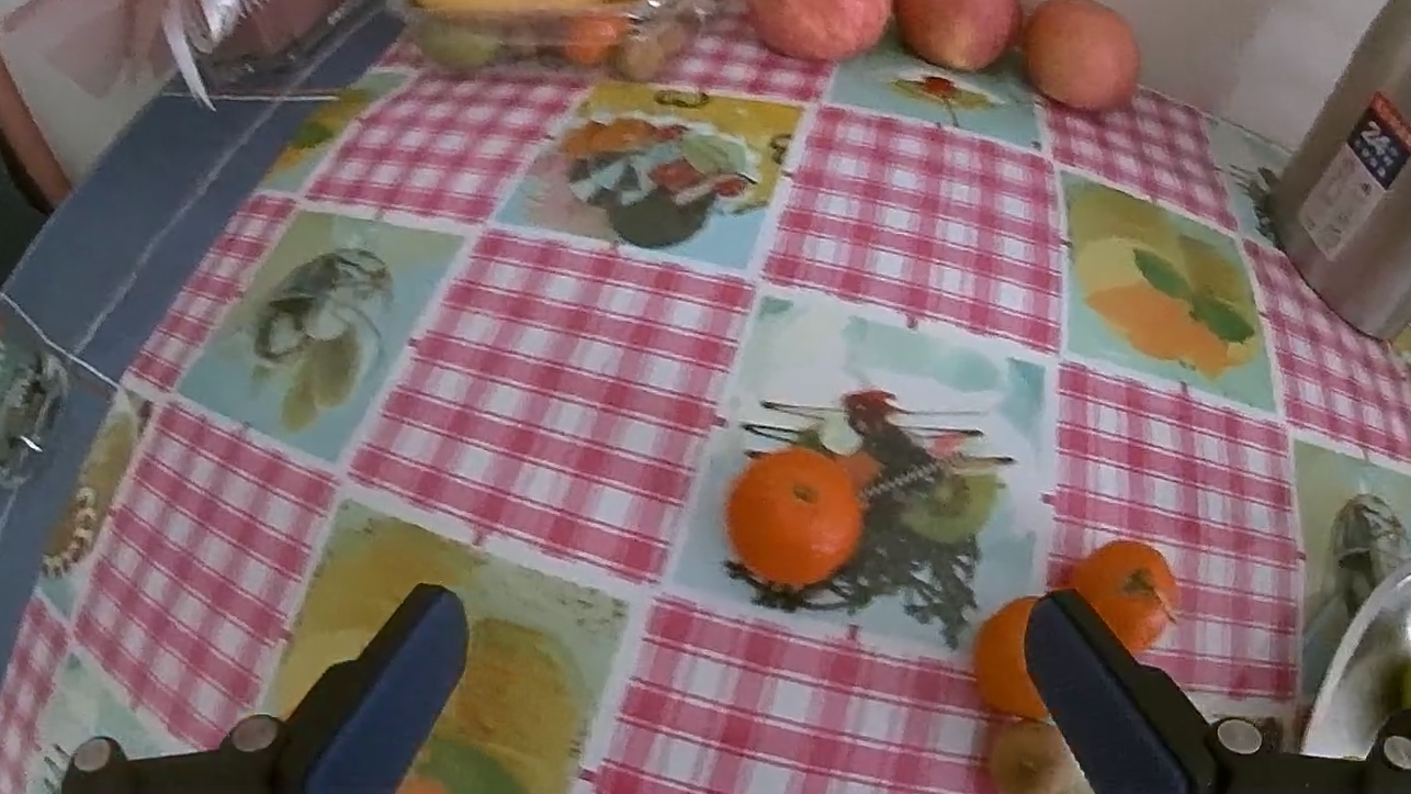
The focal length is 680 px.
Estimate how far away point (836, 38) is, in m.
0.32
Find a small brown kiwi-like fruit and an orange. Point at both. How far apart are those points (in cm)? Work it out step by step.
Small brown kiwi-like fruit: at (1030, 761), depth ~ 15.6 cm
Orange: at (792, 503), depth ~ 18.4 cm
Difference across the image ~ 9.9 cm
Depth difference = 18.4 - 15.6 = 2.8 cm
Total distance = sqrt(difference across the image**2 + depth difference**2) = sqrt(9.9**2 + 2.8**2) = 10.3 cm
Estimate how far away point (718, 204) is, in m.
0.28
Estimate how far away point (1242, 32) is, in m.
0.30
